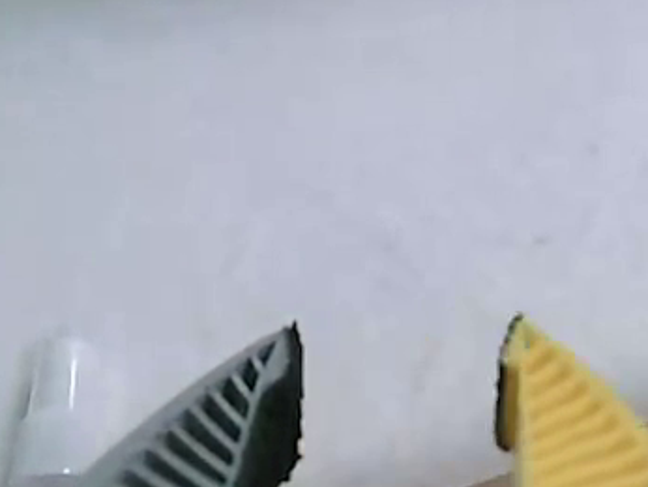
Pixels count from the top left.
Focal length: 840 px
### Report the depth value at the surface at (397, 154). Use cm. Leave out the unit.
32.5

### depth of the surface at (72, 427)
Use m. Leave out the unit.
0.259

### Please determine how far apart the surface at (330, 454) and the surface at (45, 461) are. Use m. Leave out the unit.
0.082

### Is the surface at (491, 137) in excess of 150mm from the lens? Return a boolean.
true

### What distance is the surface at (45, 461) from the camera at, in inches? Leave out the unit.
9.9

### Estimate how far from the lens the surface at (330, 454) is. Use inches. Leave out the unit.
9.9

